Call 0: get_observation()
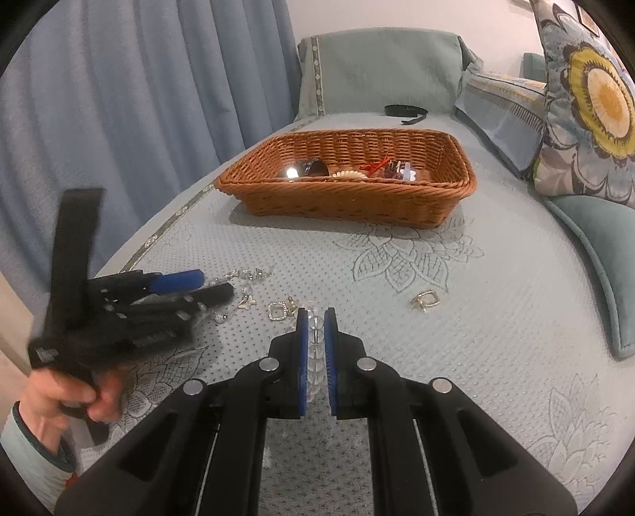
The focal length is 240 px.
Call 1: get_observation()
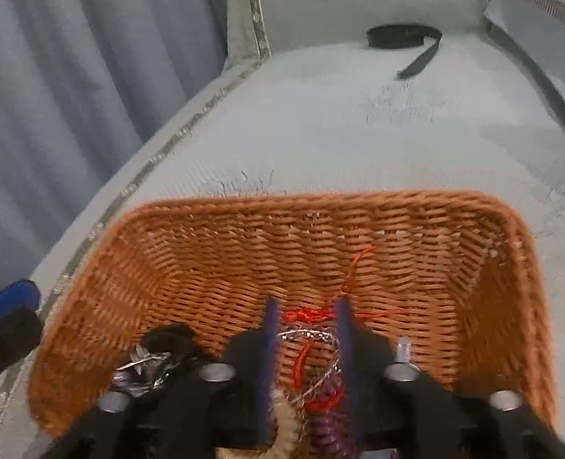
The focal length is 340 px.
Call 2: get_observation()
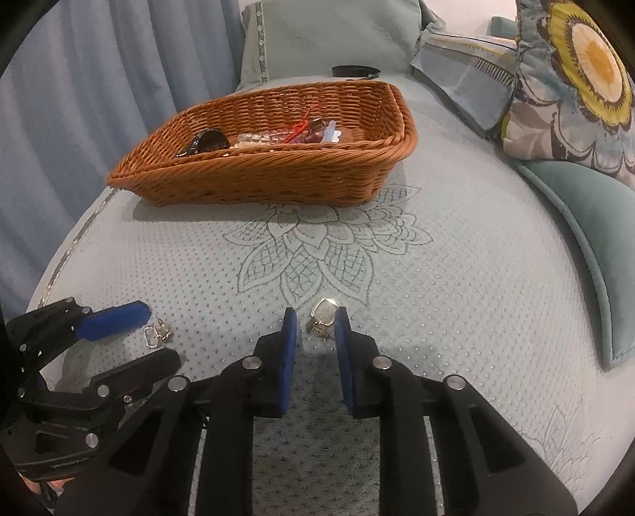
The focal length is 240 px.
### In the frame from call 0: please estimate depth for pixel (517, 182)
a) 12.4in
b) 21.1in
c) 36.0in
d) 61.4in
a

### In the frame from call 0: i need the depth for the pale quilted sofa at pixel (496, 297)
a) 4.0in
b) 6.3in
b

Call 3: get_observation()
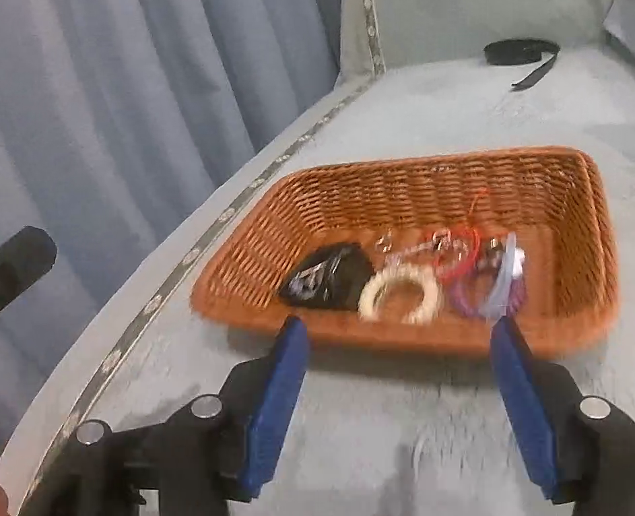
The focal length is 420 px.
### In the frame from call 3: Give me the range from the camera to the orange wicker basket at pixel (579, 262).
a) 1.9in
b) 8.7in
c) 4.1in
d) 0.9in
b

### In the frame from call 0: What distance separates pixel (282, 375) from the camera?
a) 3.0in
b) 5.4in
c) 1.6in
a

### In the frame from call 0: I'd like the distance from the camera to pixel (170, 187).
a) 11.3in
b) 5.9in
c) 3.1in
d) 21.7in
d

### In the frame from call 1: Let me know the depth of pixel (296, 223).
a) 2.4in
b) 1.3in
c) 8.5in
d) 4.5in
c

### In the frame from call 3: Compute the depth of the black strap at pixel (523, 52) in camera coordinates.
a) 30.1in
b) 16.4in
a

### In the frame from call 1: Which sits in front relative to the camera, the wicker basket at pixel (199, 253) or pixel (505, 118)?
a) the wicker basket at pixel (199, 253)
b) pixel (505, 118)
a

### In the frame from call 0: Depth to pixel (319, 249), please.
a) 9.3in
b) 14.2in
a

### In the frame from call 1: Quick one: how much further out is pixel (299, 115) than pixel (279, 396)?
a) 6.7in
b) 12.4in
b

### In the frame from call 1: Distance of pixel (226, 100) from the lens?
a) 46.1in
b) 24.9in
b

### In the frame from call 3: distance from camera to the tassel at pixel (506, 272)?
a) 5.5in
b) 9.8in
b

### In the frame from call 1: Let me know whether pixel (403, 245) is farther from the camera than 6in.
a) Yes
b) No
a

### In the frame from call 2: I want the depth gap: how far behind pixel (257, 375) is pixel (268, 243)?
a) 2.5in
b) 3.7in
b

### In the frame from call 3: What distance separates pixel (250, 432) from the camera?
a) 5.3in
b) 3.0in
b

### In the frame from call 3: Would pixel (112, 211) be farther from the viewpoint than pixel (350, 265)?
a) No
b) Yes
b

